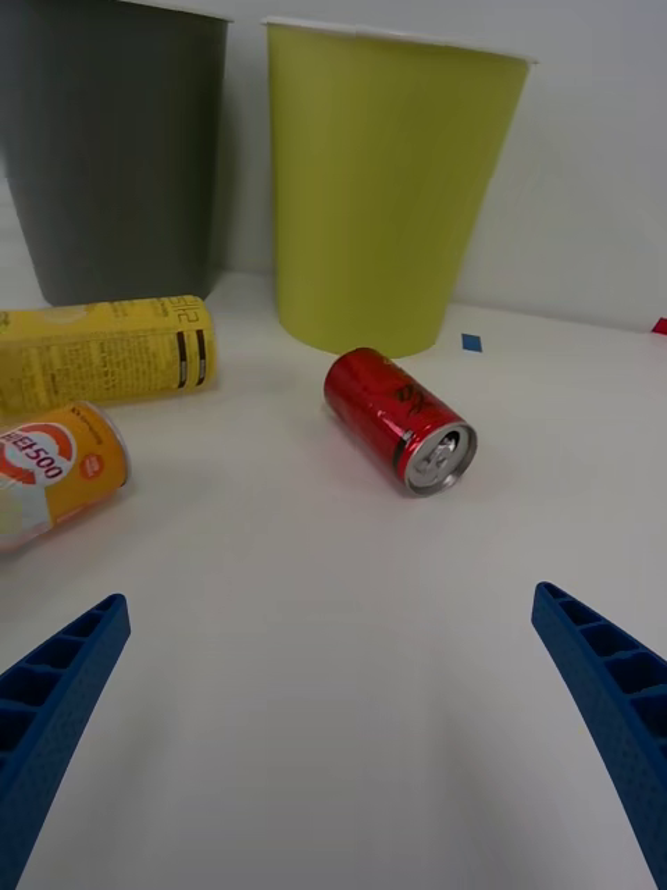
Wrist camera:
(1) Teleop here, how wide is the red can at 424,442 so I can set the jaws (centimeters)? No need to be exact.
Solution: 5
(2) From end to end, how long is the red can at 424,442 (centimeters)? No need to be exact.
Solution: 11
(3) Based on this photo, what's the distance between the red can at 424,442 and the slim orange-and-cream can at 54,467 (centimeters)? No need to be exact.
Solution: 19
